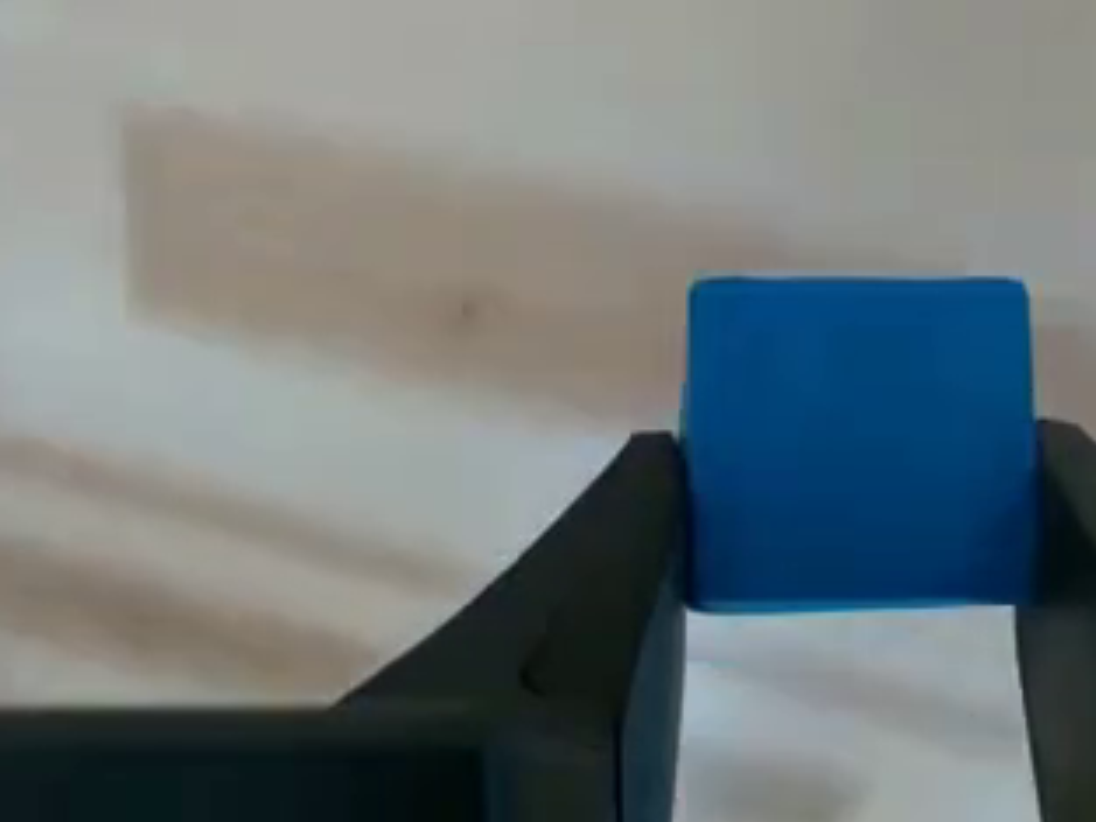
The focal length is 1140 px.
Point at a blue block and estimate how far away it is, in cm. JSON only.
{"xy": [863, 393], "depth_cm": 9.3}
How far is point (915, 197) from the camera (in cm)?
15.4
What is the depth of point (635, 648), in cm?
6.8
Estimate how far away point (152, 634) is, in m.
0.217
